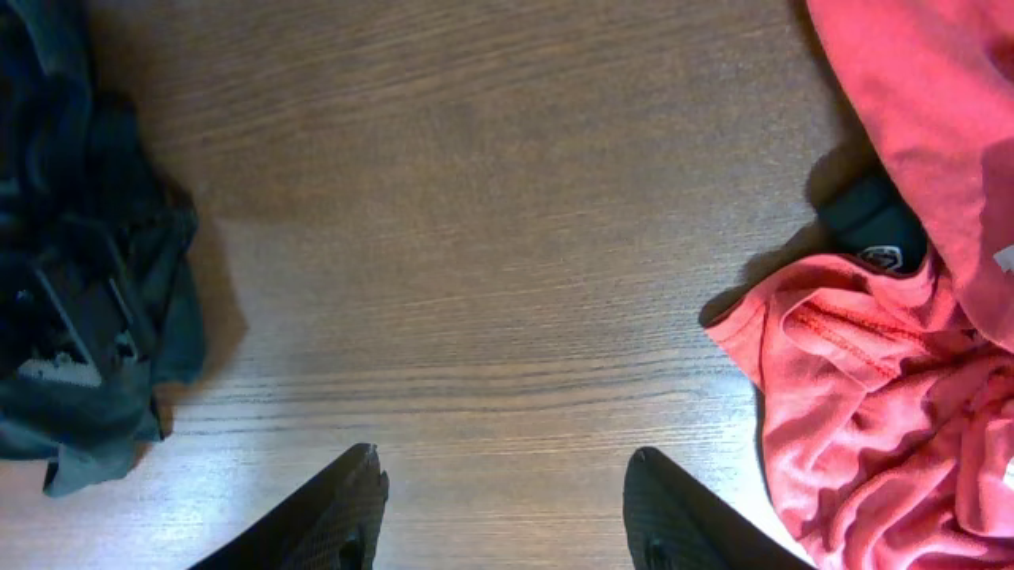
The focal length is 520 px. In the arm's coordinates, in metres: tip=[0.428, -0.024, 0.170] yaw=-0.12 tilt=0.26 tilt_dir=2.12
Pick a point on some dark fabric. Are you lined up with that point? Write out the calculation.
Dark fabric: pixel (80, 176)
Going straight down, the gripper lands at: (560, 275)
Gap right in the image ≈ -0.246 m
Gap up in the image ≈ 0.049 m
Image right, in the arm's axes = (cos(yaw), sin(yaw)) = (cos(-0.12), sin(-0.12)) = (0.993, -0.120)
Image up, in the arm's axes = (-sin(yaw), cos(yaw)) = (0.120, 0.993)
Move = gap right * image right + gap up * image up = -0.246 * (0.993, -0.120) + 0.049 * (0.120, 0.993) = (-0.238, 0.078) m
Target = tip + move = (0.428, -0.024) + (-0.238, 0.078) = (0.190, 0.054) m
Length of the move = sqrt((-0.238)^2 + 0.078^2) = 0.250 m
Lined up (within 0.02 m)? 0.250 >= 0.02, so no
